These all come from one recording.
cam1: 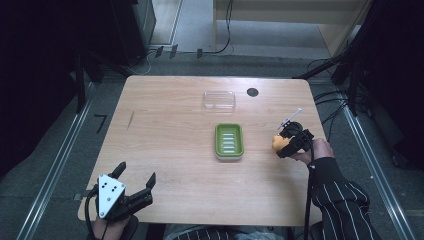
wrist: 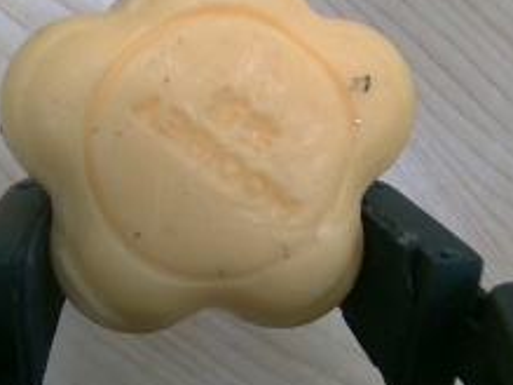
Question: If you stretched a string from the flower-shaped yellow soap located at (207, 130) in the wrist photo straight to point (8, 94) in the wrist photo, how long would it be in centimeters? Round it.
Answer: 3 centimetres.

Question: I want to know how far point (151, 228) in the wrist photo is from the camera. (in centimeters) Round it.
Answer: 7 centimetres.

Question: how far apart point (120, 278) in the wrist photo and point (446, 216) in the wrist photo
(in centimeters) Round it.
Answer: 13 centimetres.

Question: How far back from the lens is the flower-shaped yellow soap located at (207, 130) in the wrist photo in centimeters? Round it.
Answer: 7 centimetres.

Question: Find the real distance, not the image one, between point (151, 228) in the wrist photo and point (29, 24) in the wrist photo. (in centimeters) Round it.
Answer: 10 centimetres.

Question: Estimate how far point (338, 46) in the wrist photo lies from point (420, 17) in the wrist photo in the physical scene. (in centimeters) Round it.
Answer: 10 centimetres.

